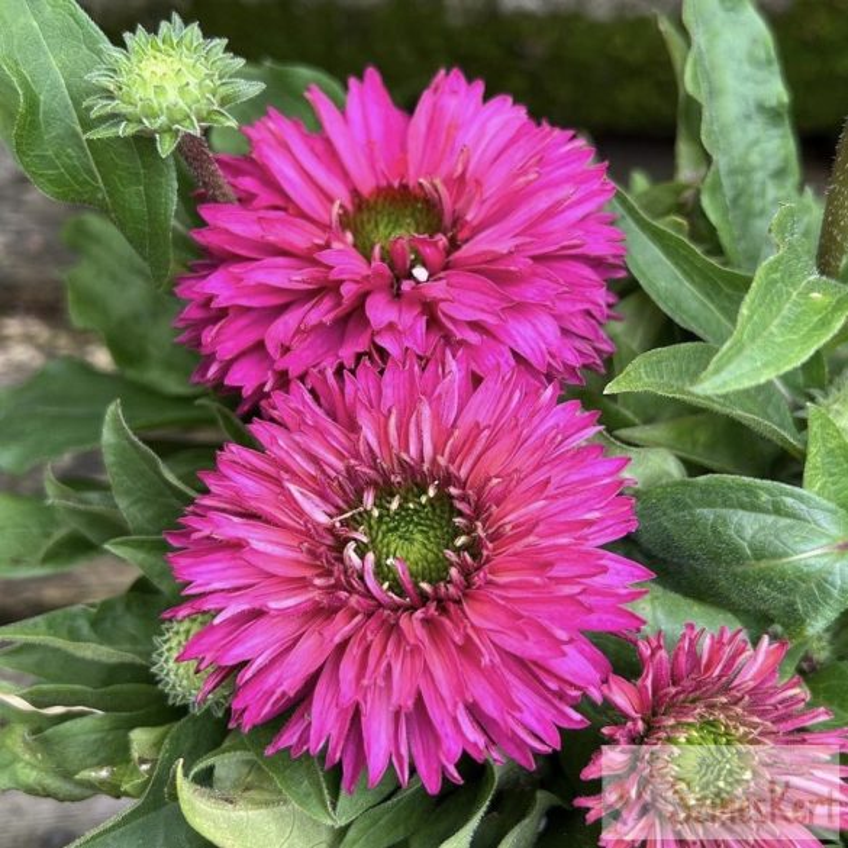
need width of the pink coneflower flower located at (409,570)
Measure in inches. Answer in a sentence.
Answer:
My estimate is 3.1 inches.
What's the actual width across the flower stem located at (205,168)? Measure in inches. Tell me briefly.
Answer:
0.2 inches, roughly.
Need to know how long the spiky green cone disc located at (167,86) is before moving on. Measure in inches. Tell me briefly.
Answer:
1.2 inches.
